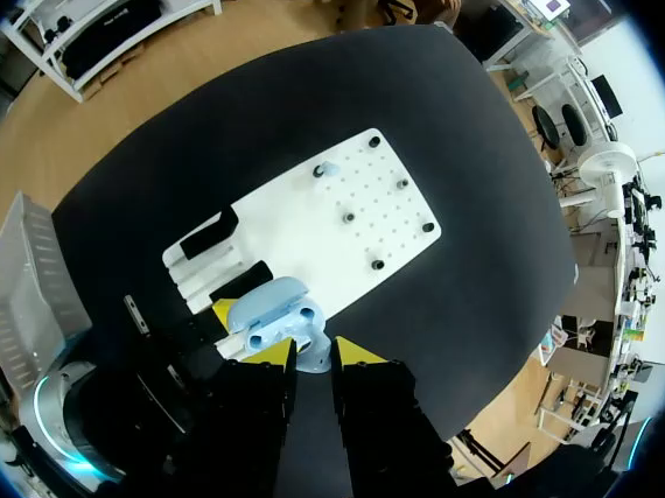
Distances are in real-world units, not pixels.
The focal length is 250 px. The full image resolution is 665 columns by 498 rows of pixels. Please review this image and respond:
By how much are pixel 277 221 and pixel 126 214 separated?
19.7 centimetres

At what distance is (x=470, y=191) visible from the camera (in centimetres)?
31.5

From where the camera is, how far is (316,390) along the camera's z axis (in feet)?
0.843

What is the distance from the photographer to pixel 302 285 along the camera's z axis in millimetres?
127

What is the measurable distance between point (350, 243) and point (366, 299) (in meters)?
0.066

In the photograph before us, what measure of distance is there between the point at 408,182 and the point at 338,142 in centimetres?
9.6

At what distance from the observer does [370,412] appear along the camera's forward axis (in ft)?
0.226

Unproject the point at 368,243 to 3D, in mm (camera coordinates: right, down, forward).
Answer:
(39, -6, 273)

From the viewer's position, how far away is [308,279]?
10.13 inches

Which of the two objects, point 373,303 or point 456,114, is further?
point 456,114

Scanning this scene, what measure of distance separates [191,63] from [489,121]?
1.497m

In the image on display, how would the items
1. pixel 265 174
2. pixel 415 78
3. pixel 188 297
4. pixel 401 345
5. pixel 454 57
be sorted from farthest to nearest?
pixel 454 57
pixel 415 78
pixel 401 345
pixel 265 174
pixel 188 297

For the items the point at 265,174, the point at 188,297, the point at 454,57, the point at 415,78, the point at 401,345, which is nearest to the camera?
the point at 188,297

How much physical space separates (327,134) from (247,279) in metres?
0.190

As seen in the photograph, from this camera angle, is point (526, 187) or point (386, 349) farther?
point (526, 187)

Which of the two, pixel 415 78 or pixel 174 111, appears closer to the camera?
pixel 174 111

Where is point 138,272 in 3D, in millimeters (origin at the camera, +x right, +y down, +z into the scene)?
(-227, 27, 224)

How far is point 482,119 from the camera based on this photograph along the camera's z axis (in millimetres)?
337

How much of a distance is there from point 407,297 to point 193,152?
313 millimetres

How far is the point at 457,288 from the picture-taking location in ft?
0.988

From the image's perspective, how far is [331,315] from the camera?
261 millimetres

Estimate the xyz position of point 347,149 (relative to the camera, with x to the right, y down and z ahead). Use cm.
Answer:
(1.8, -11.7, 27.5)

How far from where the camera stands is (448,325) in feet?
0.973
